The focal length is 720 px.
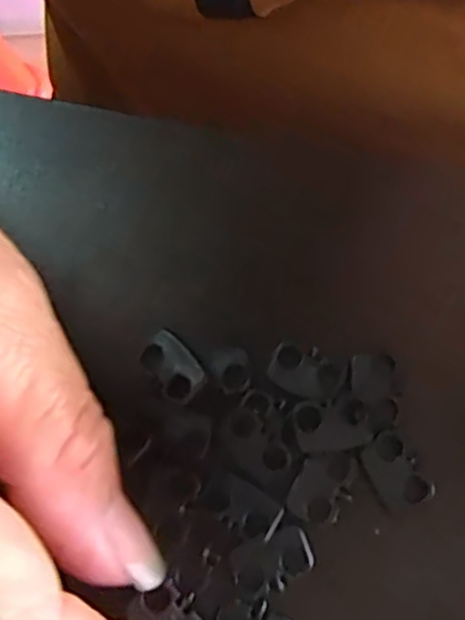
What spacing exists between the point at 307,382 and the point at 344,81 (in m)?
0.098

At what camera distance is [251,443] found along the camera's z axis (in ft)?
0.527

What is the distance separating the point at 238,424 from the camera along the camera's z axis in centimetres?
16.2

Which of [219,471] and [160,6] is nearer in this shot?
[219,471]

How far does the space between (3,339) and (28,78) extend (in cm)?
101.4

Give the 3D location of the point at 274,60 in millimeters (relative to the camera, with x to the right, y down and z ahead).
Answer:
(13, -75, 215)

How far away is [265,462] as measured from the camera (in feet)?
0.525

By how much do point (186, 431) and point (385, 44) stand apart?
0.394 ft

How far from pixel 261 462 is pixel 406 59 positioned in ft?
0.391

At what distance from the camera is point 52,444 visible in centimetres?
12.3

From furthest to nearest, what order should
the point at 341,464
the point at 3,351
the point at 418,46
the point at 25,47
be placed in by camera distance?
1. the point at 25,47
2. the point at 418,46
3. the point at 341,464
4. the point at 3,351

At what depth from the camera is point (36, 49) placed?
1.042 meters

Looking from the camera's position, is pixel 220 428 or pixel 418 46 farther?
pixel 418 46

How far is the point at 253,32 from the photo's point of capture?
209mm

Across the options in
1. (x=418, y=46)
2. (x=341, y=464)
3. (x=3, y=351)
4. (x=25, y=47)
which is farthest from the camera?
(x=25, y=47)

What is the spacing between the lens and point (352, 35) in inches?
7.86

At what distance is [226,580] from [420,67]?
0.473 feet

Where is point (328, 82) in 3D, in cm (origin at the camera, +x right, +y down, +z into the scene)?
(2.9, -6.9, 21.4)

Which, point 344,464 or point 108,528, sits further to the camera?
point 344,464

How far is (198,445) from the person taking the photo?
0.163 metres

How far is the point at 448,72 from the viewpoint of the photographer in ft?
0.646

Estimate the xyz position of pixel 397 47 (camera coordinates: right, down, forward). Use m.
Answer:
(0.046, -0.074, 0.198)
